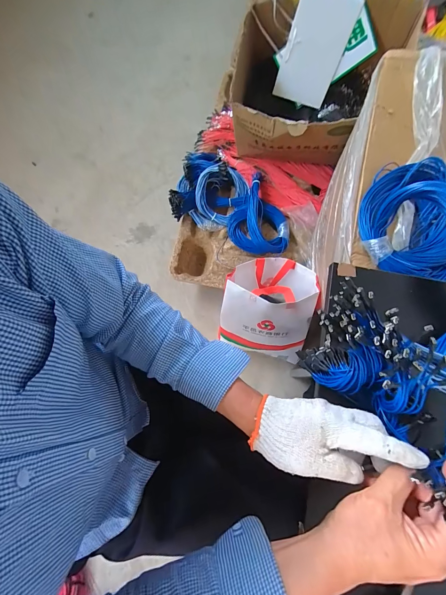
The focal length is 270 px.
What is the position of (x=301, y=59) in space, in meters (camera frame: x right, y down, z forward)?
(0.291, -0.886, 0.991)

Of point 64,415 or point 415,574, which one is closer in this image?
point 415,574

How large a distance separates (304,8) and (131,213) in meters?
0.94

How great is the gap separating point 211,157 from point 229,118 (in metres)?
0.27

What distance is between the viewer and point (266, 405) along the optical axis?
1.014 ft

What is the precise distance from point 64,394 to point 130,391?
8.8 cm

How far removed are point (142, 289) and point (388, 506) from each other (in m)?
0.35

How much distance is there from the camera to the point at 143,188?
4.082ft

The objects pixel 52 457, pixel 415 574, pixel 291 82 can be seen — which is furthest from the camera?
pixel 291 82

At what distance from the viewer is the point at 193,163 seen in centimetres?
101.5

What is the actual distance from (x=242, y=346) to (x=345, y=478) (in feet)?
2.20

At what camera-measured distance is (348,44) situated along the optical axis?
917mm

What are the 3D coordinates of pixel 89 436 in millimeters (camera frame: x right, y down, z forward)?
(-186, 193, 372)

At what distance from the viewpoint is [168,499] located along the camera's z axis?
15.82 inches

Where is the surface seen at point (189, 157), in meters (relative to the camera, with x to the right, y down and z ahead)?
(-0.130, -0.548, 1.043)

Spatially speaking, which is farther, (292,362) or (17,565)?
(292,362)

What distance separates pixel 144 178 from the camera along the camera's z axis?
1236 mm

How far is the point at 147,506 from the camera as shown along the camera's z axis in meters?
0.39

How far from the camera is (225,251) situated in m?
1.04

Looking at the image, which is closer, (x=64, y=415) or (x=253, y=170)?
(x=64, y=415)

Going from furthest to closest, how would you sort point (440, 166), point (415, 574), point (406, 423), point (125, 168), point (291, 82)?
point (125, 168) > point (291, 82) > point (440, 166) > point (406, 423) > point (415, 574)

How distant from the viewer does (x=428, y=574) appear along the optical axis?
0.22 m

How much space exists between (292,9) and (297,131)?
1.652 feet
